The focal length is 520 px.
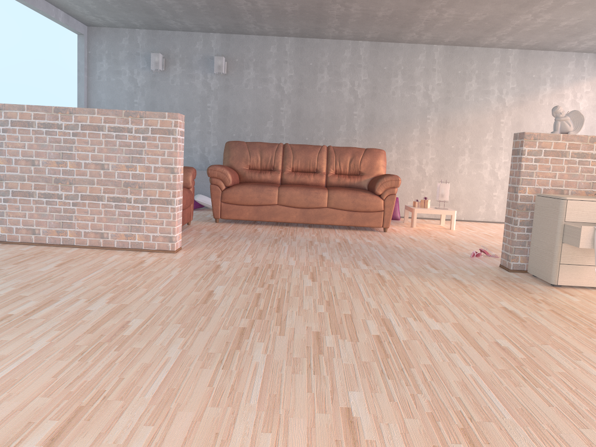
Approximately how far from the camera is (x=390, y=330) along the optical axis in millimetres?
2388

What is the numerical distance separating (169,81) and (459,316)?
19.6ft

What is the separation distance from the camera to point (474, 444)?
144 cm

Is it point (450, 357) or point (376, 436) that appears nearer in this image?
point (376, 436)

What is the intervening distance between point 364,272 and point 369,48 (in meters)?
4.64

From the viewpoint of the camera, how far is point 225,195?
19.0 feet

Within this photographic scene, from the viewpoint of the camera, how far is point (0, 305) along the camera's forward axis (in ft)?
8.01

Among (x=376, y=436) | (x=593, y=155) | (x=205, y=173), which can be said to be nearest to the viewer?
(x=376, y=436)

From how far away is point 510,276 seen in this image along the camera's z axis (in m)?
3.78

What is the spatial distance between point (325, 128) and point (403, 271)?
13.4 ft

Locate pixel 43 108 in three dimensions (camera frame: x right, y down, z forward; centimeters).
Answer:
(-189, -85, 384)

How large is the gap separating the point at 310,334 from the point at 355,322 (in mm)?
300

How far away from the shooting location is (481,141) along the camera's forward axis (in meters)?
7.42

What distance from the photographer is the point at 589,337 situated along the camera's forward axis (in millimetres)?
2445

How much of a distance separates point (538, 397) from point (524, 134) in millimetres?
2545

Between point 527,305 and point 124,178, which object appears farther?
point 124,178

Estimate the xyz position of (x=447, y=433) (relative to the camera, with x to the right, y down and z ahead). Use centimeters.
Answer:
(43, 61, 149)

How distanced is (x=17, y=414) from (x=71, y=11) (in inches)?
250

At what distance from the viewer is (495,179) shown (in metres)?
7.48

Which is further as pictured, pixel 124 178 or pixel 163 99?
pixel 163 99

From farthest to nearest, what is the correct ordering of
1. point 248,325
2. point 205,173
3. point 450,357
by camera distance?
point 205,173 → point 248,325 → point 450,357

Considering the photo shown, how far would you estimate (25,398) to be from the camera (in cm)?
156

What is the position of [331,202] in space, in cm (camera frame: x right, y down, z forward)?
(38, -23, 580)
